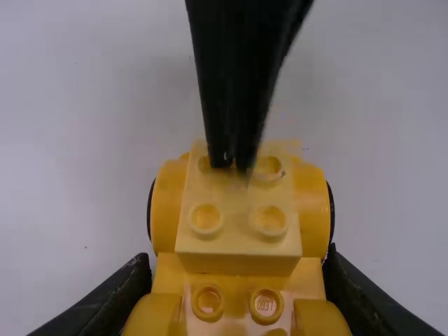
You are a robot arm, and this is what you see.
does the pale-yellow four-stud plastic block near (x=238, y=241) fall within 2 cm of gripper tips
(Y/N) N
